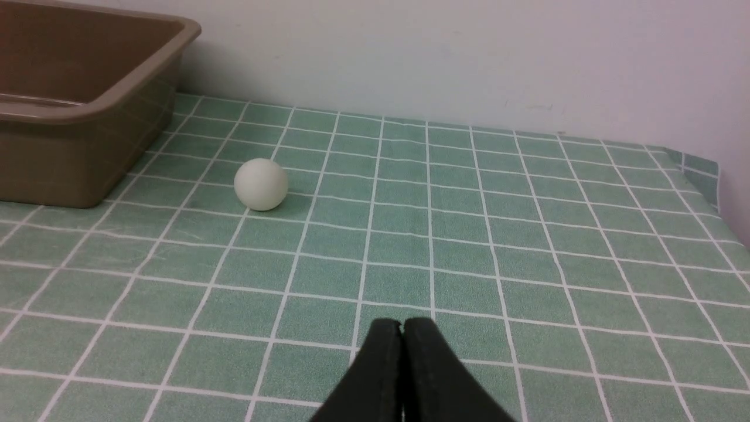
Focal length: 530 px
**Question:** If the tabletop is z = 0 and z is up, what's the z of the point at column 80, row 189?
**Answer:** It's 2.1 cm up.

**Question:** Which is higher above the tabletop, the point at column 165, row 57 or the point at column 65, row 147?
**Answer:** It's the point at column 165, row 57.

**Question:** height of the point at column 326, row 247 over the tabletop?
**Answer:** Its height is 0.0 cm.

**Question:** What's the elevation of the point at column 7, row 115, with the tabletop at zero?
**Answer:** Its height is 8.9 cm.

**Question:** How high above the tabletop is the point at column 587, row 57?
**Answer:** Its height is 9.0 cm.

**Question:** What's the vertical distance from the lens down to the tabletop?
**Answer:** It's 24.3 cm up.

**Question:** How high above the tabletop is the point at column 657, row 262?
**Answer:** Its height is 0.0 cm.

